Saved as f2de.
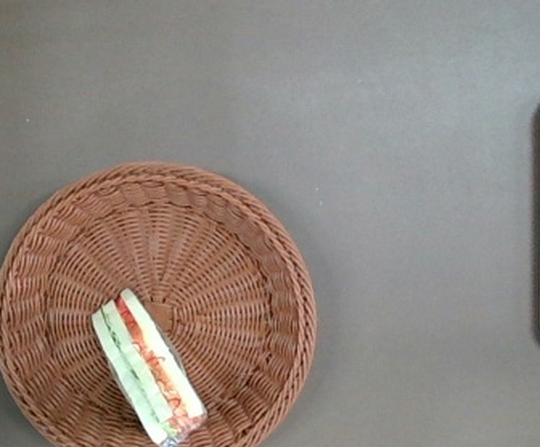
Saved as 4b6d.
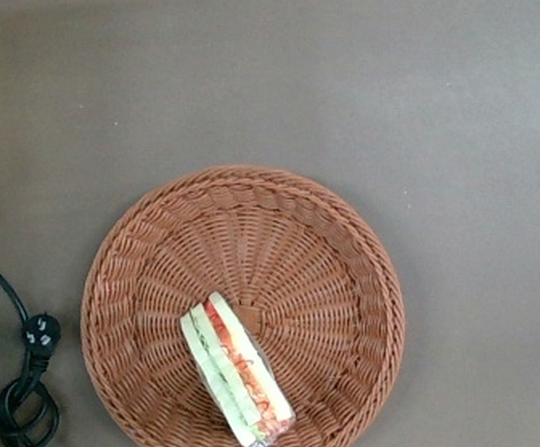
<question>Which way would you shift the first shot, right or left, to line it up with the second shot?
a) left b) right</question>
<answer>b)</answer>
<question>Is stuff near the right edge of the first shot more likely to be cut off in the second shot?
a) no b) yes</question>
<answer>b)</answer>
